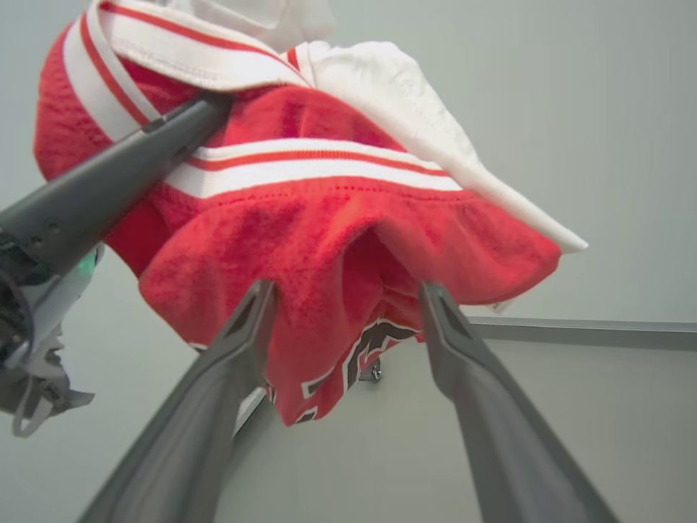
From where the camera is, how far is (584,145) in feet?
1.63

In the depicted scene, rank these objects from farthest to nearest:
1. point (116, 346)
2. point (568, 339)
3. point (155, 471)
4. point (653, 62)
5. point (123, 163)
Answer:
point (568, 339)
point (116, 346)
point (653, 62)
point (123, 163)
point (155, 471)

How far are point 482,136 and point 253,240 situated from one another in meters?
0.53

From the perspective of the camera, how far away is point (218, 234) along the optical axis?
11.5cm

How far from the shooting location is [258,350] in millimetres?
90

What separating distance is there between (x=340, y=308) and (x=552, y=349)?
723 mm

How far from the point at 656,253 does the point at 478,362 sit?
0.62m

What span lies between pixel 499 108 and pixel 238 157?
0.51m

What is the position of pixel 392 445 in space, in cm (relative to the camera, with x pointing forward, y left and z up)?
(64.8, -7.9, -33.5)

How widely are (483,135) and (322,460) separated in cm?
63.6

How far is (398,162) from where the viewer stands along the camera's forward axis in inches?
5.08

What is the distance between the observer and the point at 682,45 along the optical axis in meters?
0.40

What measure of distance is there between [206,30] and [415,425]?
2.264ft

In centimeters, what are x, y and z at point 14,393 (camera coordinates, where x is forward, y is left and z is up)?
(12.0, 12.1, -4.8)

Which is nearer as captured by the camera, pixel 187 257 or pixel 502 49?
pixel 187 257

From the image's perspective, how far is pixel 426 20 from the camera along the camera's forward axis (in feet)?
1.61

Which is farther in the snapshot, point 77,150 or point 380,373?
point 380,373

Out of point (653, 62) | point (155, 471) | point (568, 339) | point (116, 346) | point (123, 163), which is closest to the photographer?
point (155, 471)

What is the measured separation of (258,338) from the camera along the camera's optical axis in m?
0.09

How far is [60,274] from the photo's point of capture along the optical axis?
10.6cm

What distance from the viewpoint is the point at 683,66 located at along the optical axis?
408 mm

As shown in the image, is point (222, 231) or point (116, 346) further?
point (116, 346)

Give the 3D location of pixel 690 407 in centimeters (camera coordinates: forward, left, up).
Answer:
(52.7, -50.8, -21.6)
